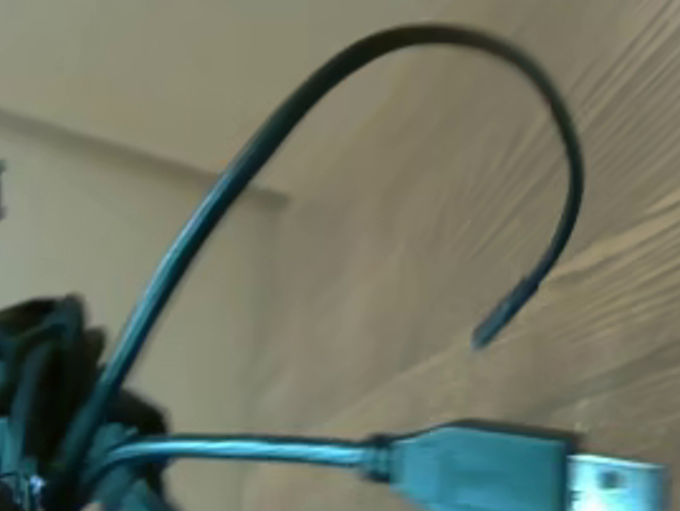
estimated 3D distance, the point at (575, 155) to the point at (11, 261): 795 millimetres
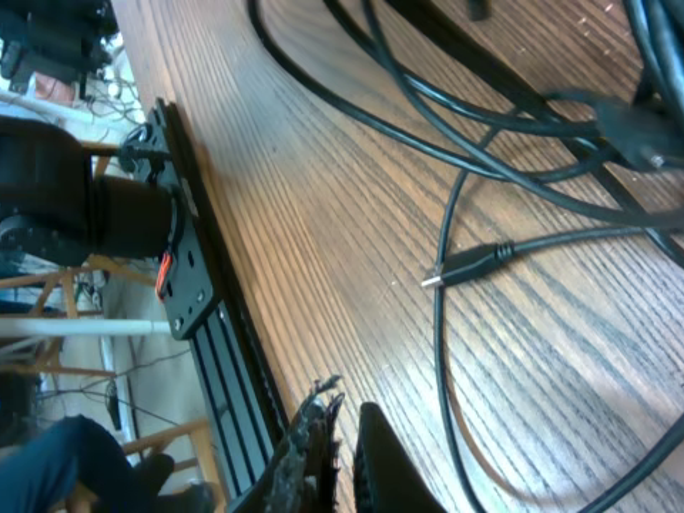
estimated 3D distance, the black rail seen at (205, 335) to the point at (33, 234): 134 millimetres
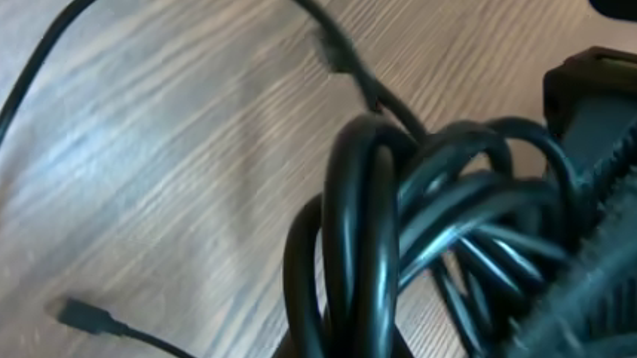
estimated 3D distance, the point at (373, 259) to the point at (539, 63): 432 millimetres
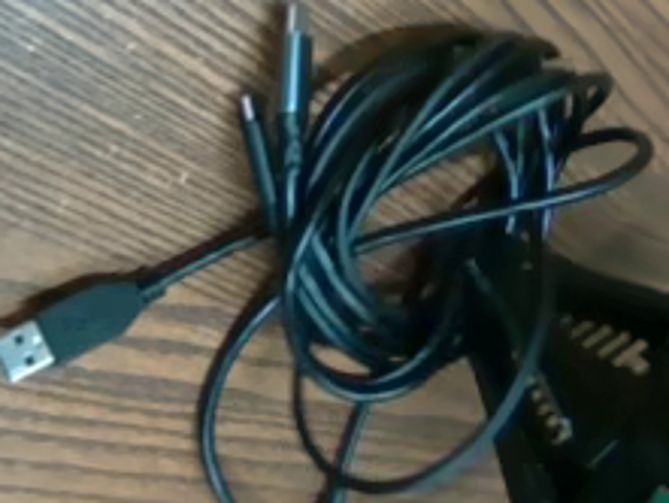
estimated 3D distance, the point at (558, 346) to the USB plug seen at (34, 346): 145 millimetres
